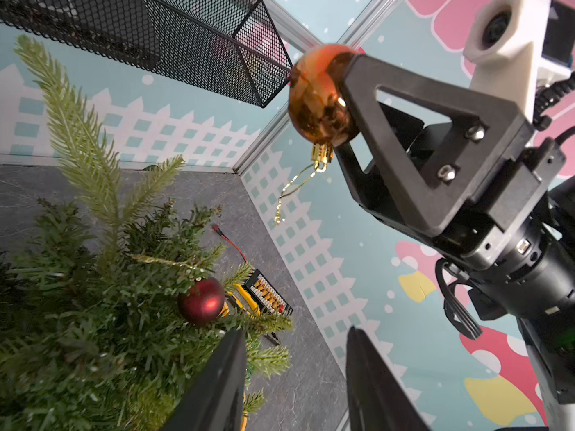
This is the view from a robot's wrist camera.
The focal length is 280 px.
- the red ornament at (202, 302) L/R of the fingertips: left
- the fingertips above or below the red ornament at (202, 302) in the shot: below
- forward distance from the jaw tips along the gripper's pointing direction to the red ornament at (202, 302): 0.06 m
